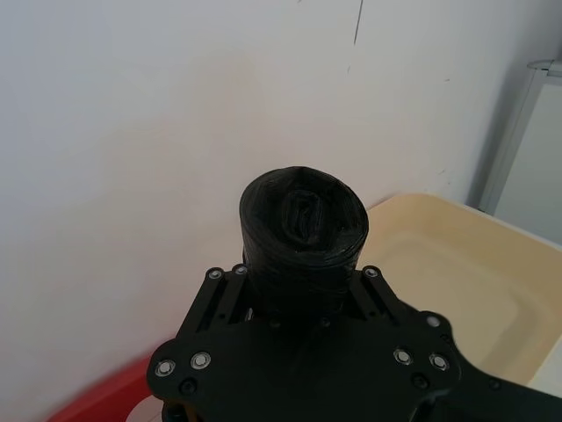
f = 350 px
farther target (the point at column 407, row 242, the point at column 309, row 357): The point at column 407, row 242
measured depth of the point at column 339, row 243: 11.1 centimeters
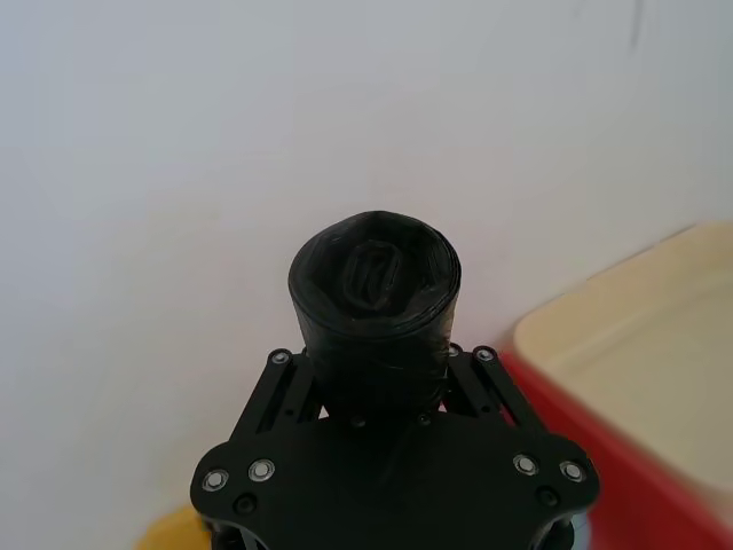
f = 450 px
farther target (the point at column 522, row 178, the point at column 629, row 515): The point at column 522, row 178
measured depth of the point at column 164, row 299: 30.1 centimeters
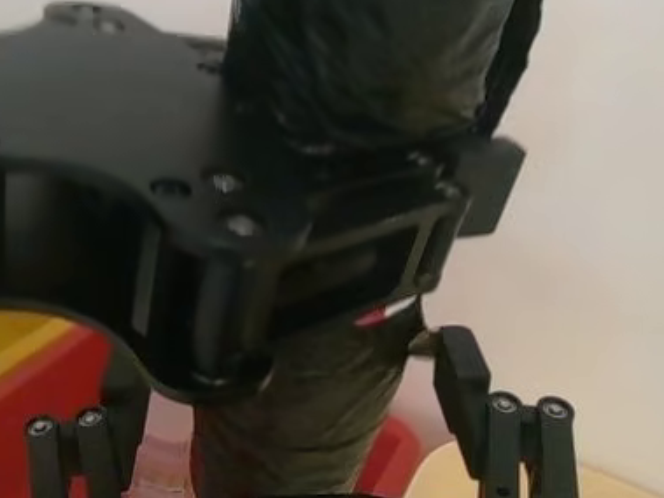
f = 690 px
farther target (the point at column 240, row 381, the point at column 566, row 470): The point at column 566, row 470
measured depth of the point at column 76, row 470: 12.5 centimeters
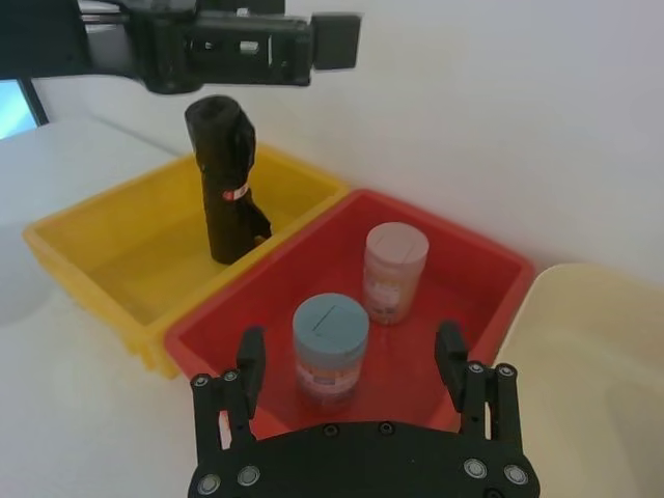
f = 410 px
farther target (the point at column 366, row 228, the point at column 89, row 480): The point at column 366, row 228
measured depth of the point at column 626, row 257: 31.7 centimeters
